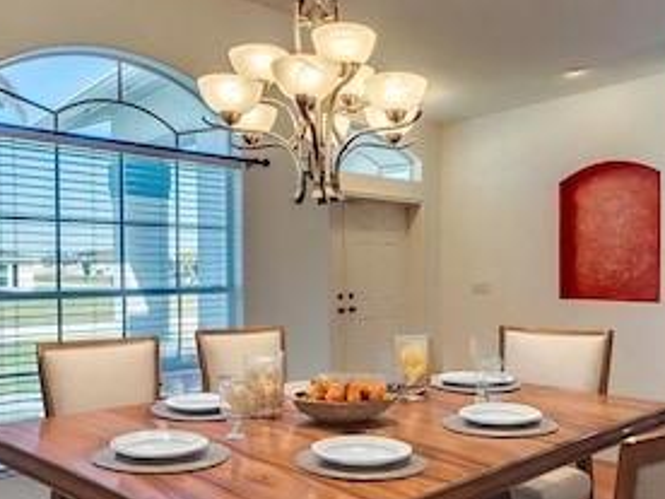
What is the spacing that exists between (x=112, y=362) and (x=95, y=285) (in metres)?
1.09

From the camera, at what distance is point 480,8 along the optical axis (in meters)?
4.00

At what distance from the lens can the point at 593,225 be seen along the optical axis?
18.0 ft

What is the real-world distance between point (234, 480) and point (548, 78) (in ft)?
15.0

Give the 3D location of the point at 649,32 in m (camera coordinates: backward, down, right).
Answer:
(-4.28, -1.36, 2.01)

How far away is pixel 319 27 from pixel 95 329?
2162 millimetres

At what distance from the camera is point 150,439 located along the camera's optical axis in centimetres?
172

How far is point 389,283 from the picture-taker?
21.1ft

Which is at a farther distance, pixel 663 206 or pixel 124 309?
pixel 663 206

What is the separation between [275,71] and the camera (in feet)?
7.67

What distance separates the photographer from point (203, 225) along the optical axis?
160 inches

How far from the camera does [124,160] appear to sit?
375 cm

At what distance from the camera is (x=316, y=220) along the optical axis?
14.5 feet

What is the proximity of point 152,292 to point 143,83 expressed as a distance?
1.13 metres

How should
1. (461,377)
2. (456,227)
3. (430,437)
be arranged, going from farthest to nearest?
(456,227) > (461,377) > (430,437)

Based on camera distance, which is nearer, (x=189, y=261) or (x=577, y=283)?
(x=189, y=261)

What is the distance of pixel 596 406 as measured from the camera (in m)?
2.17

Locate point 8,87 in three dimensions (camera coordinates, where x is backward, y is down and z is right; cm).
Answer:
(-338, -73, -149)

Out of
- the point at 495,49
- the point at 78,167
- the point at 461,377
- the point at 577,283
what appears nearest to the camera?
the point at 461,377

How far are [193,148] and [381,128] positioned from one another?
178 cm

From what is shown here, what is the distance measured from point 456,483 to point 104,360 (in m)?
1.67

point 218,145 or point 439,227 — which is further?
point 439,227

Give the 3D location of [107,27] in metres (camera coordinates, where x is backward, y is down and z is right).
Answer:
(-3.58, -1.08, -1.10)
